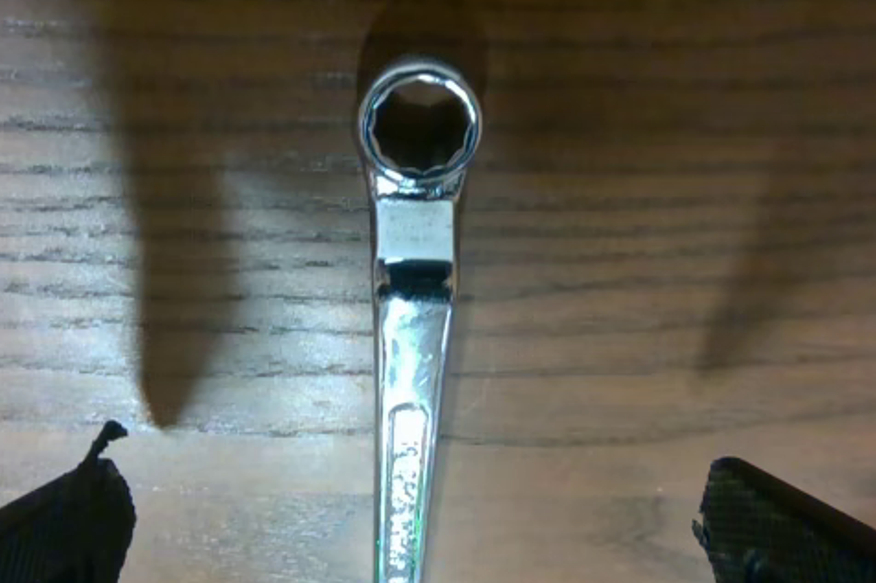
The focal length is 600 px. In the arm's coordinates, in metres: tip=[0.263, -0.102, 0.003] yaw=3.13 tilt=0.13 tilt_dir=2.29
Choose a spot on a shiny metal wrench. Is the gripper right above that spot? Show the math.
Shiny metal wrench: at (418, 109)
Going straight down, the gripper lands at: (405, 474)
Error right in the picture ≈ 0.002 m
Error up in the picture ≈ 0.059 m
Picture right, in the arm's axes = (cos(yaw), sin(yaw)) = (cos(3.13), sin(3.13)) = (-1.000, 0.012)
Picture up, in the arm's axes = (-sin(yaw), cos(yaw)) = (-0.012, -1.000)
Move = error right × picture right + error up × picture up = 0.002 × (-1.000, 0.012) + 0.059 × (-0.012, -1.000) = (-0.003, -0.059) m
Goal = tip + move = (0.263, -0.102) + (-0.003, -0.059) = (0.260, -0.161) m
Distance to move = √((-0.003)² + (-0.059)²) = 0.059 m
Lined up (within 0.02 m)? 0.059 ≥ 0.02, so no
